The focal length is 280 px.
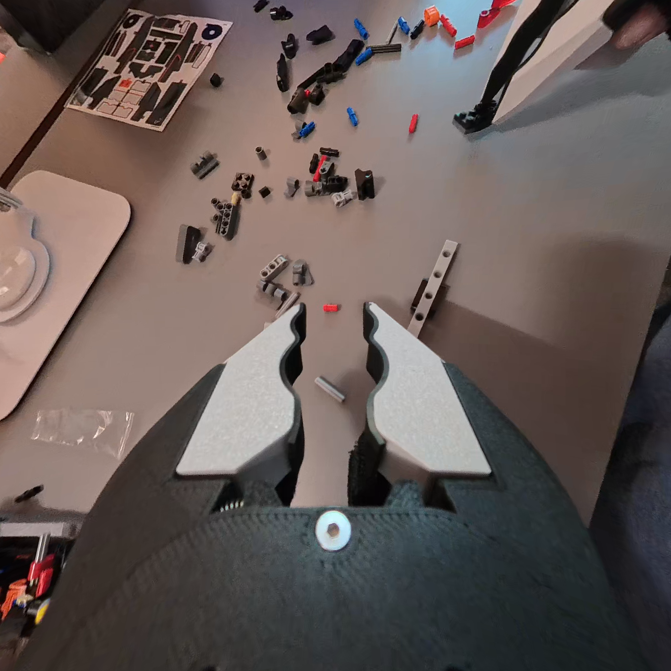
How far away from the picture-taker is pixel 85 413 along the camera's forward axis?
8.65 inches

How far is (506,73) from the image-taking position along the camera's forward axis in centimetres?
19.0

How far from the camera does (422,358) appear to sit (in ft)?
0.31

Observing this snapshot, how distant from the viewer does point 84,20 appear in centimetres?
36.3

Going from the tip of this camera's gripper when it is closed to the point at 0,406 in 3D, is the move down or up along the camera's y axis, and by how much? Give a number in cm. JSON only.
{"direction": "down", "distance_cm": 7.4}

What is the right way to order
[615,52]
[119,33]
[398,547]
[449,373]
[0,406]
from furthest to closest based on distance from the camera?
[119,33] > [0,406] > [615,52] > [449,373] > [398,547]

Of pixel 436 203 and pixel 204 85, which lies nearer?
pixel 436 203

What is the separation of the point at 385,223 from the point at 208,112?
22.2cm

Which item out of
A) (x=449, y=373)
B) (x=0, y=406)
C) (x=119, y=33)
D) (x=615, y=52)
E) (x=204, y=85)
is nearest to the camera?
(x=449, y=373)

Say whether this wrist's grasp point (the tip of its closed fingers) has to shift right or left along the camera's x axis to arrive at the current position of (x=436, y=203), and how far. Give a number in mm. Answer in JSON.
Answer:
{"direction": "right", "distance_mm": 75}

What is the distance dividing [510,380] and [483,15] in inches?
11.79

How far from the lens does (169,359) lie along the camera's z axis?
0.22 meters

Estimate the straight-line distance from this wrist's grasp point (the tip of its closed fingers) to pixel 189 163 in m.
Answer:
0.23

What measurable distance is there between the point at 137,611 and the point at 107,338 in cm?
25.4

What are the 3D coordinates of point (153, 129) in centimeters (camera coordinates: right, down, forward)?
(-18.6, -21.0, 28.7)

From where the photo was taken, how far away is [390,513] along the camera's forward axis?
0.169 ft

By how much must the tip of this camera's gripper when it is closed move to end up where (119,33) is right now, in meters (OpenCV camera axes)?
(-0.258, -0.345, 0.185)

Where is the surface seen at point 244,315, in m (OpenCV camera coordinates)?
(-0.070, -0.016, 0.216)

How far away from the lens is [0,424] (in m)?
0.23

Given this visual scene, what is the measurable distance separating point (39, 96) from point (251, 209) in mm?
354

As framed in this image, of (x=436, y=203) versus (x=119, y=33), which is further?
(x=119, y=33)

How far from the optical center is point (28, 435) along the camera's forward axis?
224 millimetres

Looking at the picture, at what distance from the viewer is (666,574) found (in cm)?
12.4

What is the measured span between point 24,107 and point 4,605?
50.3cm

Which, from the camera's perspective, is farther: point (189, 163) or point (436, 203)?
point (189, 163)

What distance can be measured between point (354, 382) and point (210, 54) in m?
0.38

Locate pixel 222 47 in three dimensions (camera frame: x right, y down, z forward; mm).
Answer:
(-120, -307, 299)
